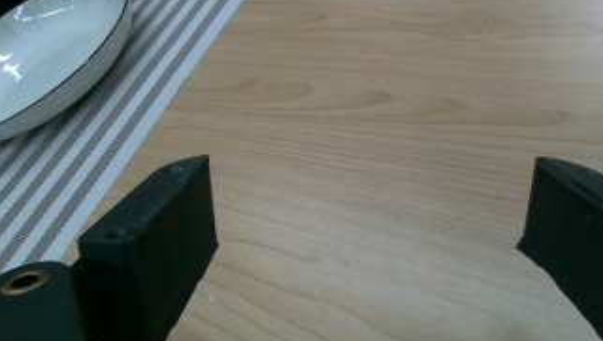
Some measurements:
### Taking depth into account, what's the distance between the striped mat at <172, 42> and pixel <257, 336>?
0.240 m

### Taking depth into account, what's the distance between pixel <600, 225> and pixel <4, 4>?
0.626 m

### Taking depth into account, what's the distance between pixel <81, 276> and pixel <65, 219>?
0.210 m

